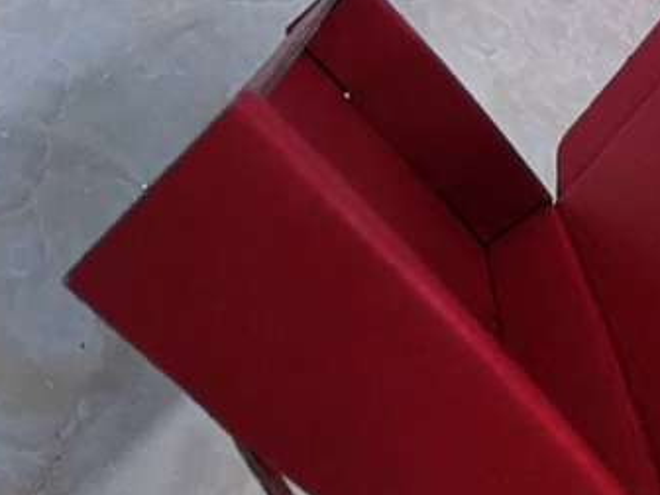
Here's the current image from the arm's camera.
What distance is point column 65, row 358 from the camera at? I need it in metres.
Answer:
0.185 m
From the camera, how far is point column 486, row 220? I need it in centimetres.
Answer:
18.5 cm
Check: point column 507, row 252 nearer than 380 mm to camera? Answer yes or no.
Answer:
yes
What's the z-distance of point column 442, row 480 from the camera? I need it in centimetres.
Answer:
6.3 cm
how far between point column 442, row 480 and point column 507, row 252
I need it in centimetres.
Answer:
12.2 cm
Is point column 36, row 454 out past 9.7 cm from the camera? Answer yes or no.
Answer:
yes
